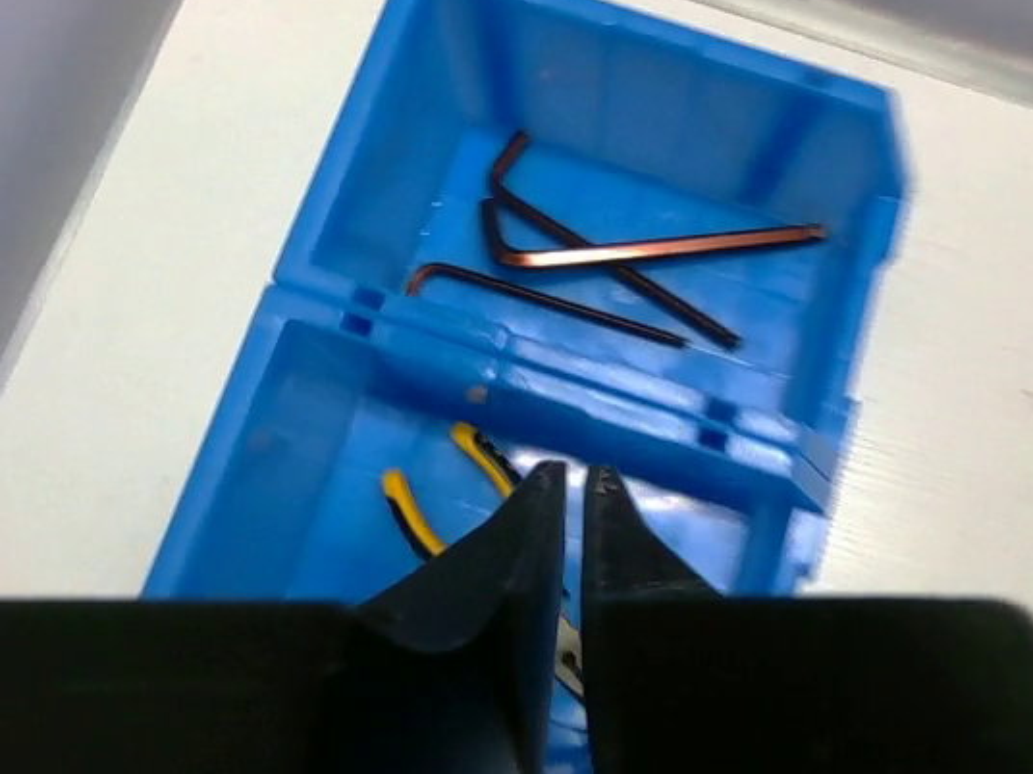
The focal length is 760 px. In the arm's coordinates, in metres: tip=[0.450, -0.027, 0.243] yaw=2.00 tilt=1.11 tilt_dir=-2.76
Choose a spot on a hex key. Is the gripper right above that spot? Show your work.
Hex key: pixel (511, 153)
Where the gripper would land: (552, 532)
Offset right in the picture ≈ -0.025 m
Offset up in the picture ≈ 0.194 m
Picture right, in the arm's axes = (cos(yaw), sin(yaw)) = (cos(2.00), sin(2.00)) = (-0.416, 0.909)
Picture up, in the arm's axes = (-sin(yaw), cos(yaw)) = (-0.909, -0.416)
Move = offset right × picture right + offset up × picture up = -0.025 × (-0.416, 0.909) + 0.194 × (-0.909, -0.416) = (-0.166, -0.103) m
New position = tip + move = (0.450, -0.027) + (-0.166, -0.103) = (0.284, -0.130) m
Distance to move = √((-0.166)² + (-0.103)²) = 0.195 m
Lined up (within 0.02 m)? 0.195 ≥ 0.02, so no
